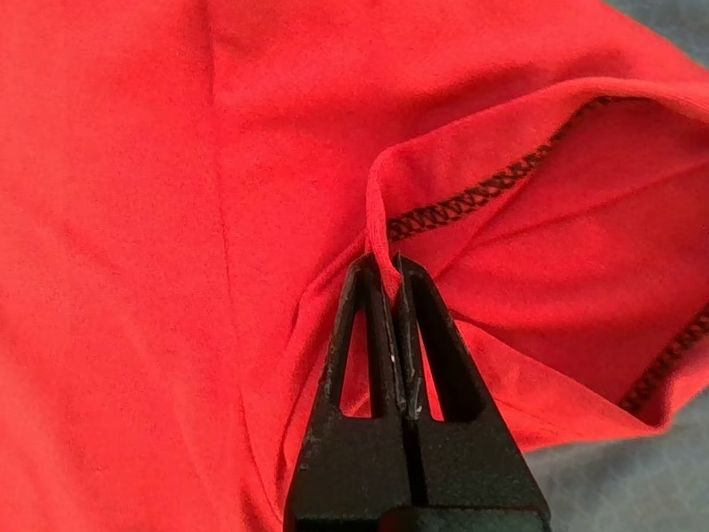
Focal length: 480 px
Query: Need depth of the spot at pixel 457,496 from the camera. Measure in inches. Round it. Return JSON.
Result: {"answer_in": 3}
Query: Need depth of the spot at pixel 444,235 from the camera. Measure in inches. Round it. Return JSON.
Result: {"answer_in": 4}
Query: Need depth of the spot at pixel 594,157 from the camera. Measure in inches. Round it. Return JSON.
Result: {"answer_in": 4}
Query: Need depth of the spot at pixel 115,122 from the camera. Measure in inches. Round it. Return JSON.
Result: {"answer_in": 4}
